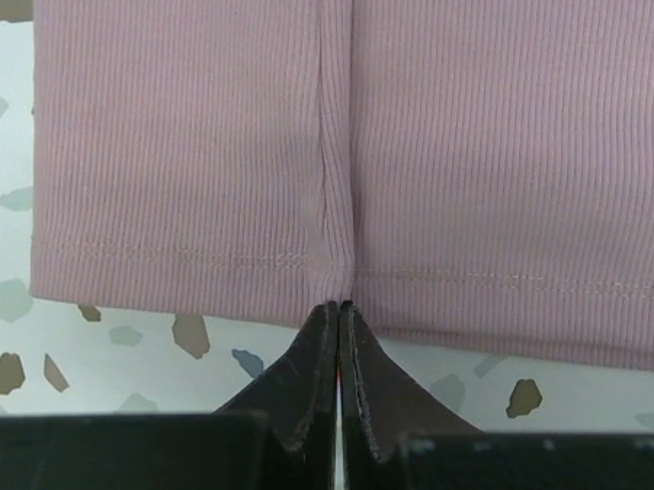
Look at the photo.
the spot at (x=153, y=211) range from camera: 17.0cm
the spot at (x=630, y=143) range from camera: 13.8cm
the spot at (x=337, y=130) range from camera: 15.2cm
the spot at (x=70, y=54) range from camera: 16.8cm
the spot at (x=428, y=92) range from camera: 14.9cm
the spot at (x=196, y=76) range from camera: 16.1cm
